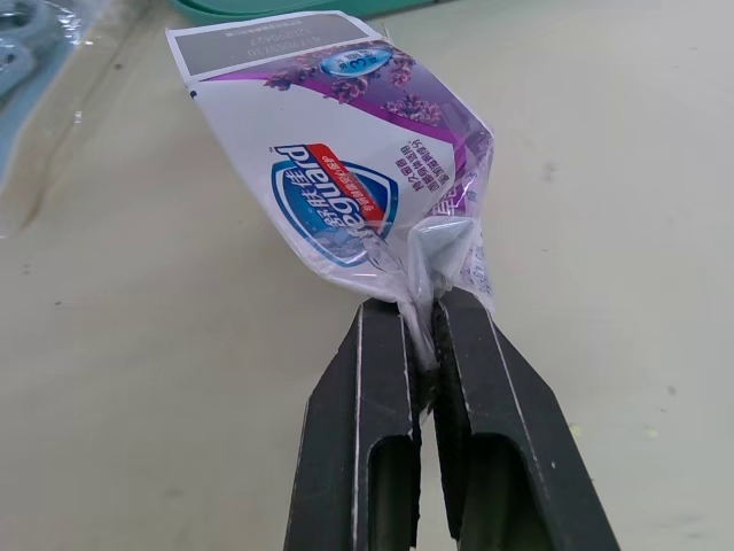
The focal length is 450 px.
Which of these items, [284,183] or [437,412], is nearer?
[437,412]

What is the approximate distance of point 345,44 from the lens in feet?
0.480

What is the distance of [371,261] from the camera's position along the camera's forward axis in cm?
9.7

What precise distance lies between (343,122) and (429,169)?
29 mm

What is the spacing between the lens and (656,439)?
0.127 metres

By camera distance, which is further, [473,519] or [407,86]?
[407,86]

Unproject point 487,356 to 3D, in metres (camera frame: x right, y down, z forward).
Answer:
(0.018, 0.012, 0.068)

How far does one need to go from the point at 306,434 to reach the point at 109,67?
26.7 cm

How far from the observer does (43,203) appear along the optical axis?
21.1 centimetres

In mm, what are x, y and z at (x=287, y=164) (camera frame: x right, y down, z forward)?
(-21, -29, 118)

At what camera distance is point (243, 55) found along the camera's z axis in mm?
143

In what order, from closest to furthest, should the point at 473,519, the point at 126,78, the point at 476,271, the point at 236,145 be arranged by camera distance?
the point at 473,519 < the point at 476,271 < the point at 236,145 < the point at 126,78

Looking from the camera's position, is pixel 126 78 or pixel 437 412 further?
pixel 126 78

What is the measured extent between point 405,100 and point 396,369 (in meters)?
0.091

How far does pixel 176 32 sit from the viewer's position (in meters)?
0.160

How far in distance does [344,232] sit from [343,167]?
0.021m

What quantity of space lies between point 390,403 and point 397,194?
6.3cm

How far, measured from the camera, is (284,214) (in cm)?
11.2

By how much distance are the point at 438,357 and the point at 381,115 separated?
0.078m

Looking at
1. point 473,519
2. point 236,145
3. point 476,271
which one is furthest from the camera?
point 236,145

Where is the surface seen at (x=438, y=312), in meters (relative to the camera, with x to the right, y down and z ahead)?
(0.013, 0.007, 0.081)

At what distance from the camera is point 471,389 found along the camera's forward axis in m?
0.063

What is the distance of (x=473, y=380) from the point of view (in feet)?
0.211
